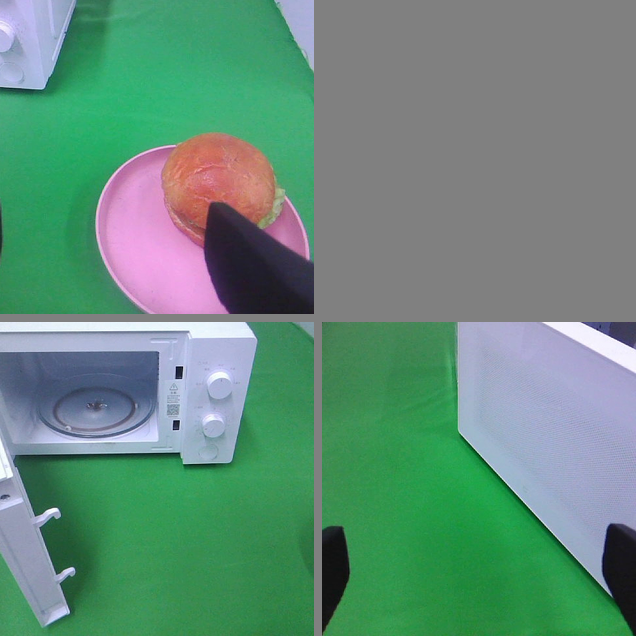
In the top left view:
lateral correction for the burger at pixel [220, 180] - Right.
the pink plate at pixel [135, 238] offset left or right - 35 millimeters to the right.
camera depth of the burger at pixel [220, 180] - 320 millimeters.
